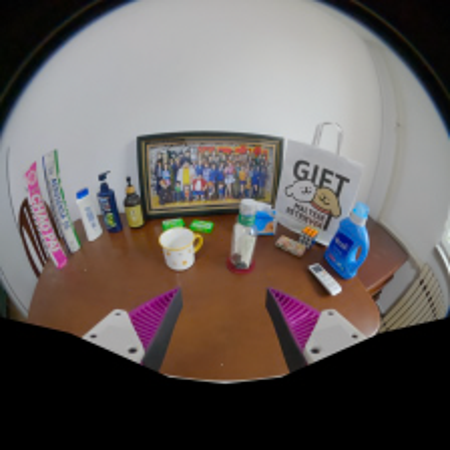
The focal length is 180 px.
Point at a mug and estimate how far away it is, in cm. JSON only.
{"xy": [179, 250], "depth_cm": 43.4}
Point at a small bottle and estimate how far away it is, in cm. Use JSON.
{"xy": [133, 207], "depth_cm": 57.3}
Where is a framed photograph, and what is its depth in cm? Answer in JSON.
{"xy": [179, 173], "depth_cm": 65.5}
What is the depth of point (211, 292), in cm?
42.6
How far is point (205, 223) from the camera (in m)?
0.649
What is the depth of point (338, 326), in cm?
7.0
